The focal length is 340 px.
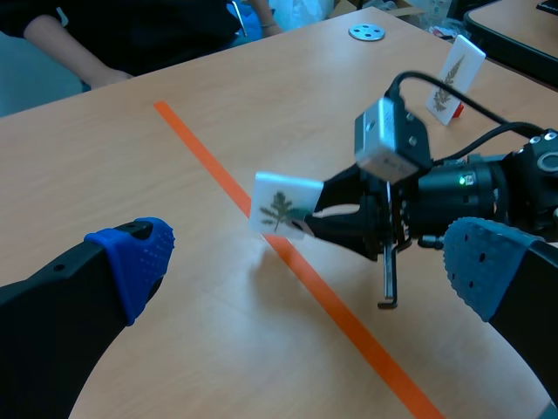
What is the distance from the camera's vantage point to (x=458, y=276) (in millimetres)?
108

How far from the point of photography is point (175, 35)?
2.573ft

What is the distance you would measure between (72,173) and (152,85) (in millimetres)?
217

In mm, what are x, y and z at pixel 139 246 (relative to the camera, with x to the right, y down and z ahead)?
(-41, 9, 99)

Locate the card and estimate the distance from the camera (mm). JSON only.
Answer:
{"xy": [281, 209], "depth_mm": 314}

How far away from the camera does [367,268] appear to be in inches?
14.54

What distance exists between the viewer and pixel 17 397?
0.211 ft

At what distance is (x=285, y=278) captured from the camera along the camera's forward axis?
0.359 m

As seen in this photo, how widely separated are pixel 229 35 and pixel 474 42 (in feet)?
1.982

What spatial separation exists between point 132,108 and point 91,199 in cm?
18.8

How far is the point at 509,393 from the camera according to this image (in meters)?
0.295

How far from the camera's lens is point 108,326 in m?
0.091

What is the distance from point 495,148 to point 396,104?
1.263 ft

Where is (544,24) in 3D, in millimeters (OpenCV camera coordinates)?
(598, -437, 775)

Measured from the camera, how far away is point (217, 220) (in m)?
0.403

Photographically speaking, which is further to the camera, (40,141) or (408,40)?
(408,40)

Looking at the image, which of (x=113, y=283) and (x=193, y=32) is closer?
(x=113, y=283)

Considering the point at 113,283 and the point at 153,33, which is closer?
the point at 113,283
